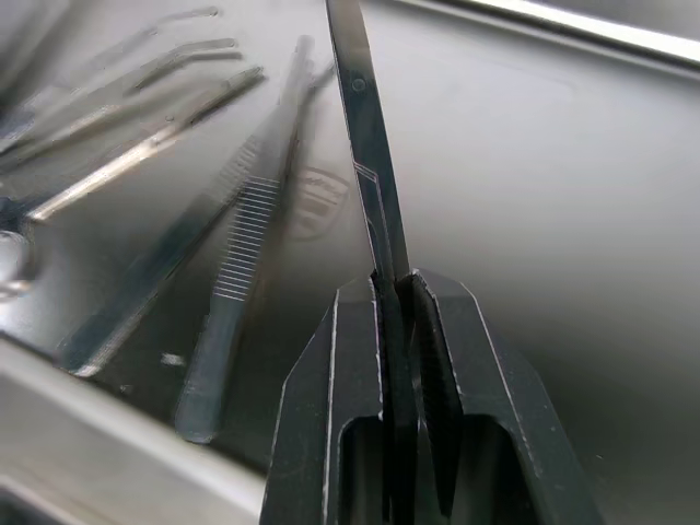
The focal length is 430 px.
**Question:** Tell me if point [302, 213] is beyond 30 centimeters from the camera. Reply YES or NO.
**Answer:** NO

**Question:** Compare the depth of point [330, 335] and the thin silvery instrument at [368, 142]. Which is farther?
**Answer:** thin silvery instrument at [368, 142]

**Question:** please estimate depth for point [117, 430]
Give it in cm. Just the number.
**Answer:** 11.5

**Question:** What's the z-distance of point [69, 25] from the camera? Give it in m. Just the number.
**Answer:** 0.166

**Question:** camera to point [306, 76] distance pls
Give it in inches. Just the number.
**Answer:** 6.5

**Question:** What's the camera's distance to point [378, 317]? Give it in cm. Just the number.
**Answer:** 7.6

